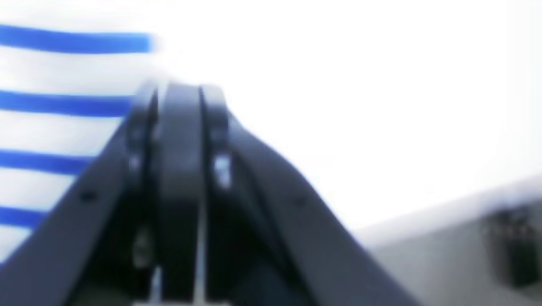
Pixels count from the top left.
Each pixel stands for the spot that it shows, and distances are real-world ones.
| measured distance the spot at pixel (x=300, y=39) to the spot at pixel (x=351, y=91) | 0.9 inches |
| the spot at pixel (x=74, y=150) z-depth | 5.8 inches |
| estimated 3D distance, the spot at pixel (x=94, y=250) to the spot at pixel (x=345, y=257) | 1.4 inches |
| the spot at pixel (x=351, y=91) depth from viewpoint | 6.8 inches |
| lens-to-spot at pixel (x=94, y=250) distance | 2.7 inches |
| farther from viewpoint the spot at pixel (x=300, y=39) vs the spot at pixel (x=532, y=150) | The spot at pixel (x=532, y=150) |
